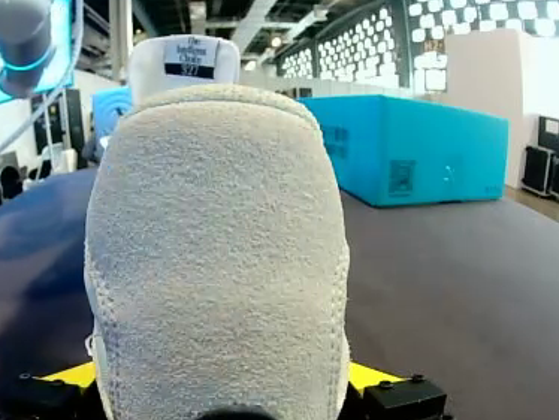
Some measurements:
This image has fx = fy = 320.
Input: Which has the lower depth value, the spot at [245, 168] or the spot at [401, 63]?
Output: The spot at [245, 168] is closer.
Input: distance from camera to the spot at [136, 331]?
Output: Its depth is about 0.062 m.
Input: Tell me the distance from the viewpoint to the spot at [414, 354].
Output: I'd say 0.151 m.
Input: I need to know: is the spot at [447, 238] over 0.1 m from the camera? Reply YES or NO.
Output: YES
Input: Nearer to camera: the spot at [416, 93], or the spot at [76, 392]?
Output: The spot at [76, 392].
Input: How far do you reckon the spot at [447, 238] is from the spot at [401, 63]?
Output: Straight line: 6.599 m.
